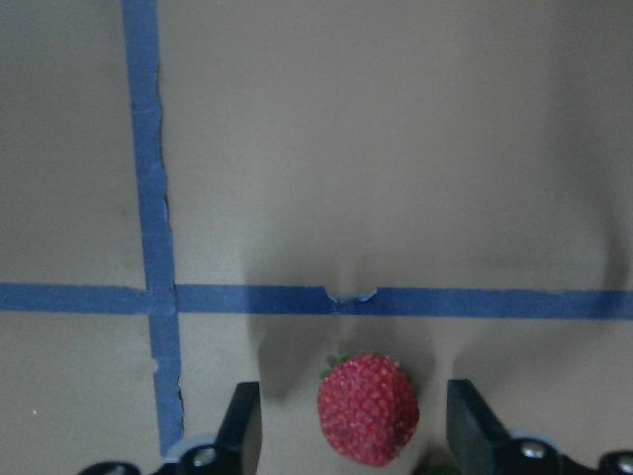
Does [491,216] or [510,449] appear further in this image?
[491,216]

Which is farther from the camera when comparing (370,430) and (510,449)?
(370,430)

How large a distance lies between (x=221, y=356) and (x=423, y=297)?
7.1cm

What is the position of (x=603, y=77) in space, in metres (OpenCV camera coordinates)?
(0.082, -0.046, 0.131)

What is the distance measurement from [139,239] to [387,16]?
0.334 ft

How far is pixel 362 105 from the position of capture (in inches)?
5.35

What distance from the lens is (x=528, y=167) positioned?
138mm

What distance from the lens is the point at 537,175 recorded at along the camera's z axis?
0.453ft

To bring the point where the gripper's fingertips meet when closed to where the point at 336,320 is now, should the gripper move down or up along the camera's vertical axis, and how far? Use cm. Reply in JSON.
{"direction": "up", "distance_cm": 3.1}

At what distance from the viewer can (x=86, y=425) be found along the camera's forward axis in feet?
0.545

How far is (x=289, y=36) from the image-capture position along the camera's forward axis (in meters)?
0.132

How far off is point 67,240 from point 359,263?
96 millimetres

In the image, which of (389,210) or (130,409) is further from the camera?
(130,409)

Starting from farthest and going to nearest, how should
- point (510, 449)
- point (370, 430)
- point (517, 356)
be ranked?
point (517, 356), point (370, 430), point (510, 449)

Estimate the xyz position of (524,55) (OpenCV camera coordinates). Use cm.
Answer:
(5.9, -5.2, 13.0)

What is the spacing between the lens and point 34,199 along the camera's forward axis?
147mm

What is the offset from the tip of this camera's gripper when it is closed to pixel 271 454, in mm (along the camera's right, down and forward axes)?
(-29, 20, 5)

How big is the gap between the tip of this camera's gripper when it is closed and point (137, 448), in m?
0.081

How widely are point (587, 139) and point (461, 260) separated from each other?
0.051m

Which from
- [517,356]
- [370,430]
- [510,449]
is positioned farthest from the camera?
[517,356]

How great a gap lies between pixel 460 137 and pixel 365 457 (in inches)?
3.85

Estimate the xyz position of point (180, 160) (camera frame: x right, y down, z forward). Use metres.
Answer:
(-0.043, -0.024, 0.142)

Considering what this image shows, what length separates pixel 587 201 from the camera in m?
0.139

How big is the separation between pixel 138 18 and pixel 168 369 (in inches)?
4.43

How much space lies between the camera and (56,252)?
151 millimetres

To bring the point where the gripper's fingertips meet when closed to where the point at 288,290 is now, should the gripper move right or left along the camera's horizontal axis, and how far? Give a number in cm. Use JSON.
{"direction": "left", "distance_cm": 2.2}

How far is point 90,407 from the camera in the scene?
0.539 feet
